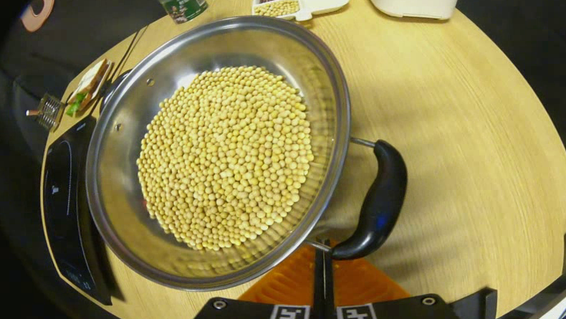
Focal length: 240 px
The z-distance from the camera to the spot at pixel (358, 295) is 8 centimetres.
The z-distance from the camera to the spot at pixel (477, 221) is 13 centimetres.
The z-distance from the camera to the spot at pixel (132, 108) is 22 centimetres.
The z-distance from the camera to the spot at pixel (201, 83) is 23 centimetres.
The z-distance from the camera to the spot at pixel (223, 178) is 19 centimetres.
